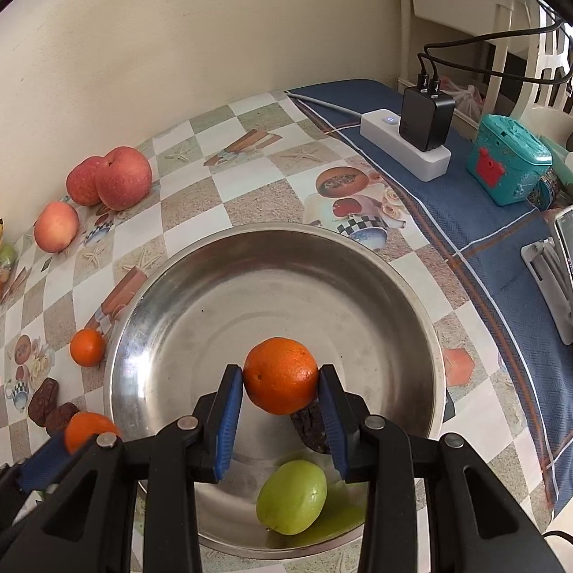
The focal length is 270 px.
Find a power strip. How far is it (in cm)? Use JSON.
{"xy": [380, 124], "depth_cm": 24.5}
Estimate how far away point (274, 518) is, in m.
0.12
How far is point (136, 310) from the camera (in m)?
0.19
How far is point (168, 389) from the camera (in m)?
0.19
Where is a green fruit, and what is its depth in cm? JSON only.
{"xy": [292, 498], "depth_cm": 12.0}
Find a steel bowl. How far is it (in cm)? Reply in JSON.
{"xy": [245, 285], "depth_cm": 21.2}
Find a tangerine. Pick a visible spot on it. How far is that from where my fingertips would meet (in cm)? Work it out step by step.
Where the fingertips would meet: at (279, 377), depth ≈ 12.9 cm
Tangerine: at (279, 374), depth ≈ 10.9 cm
Forward = object depth - fingertip depth = 10.9 - 12.9 = -2.0 cm
Right of the fingertips ≈ 0.0 cm
Down from the fingertips ≈ -0.7 cm
Distance = √(forward² + right² + down²) = √((-2.0)² + 0.0² + (-0.7)²) = 2.1 cm
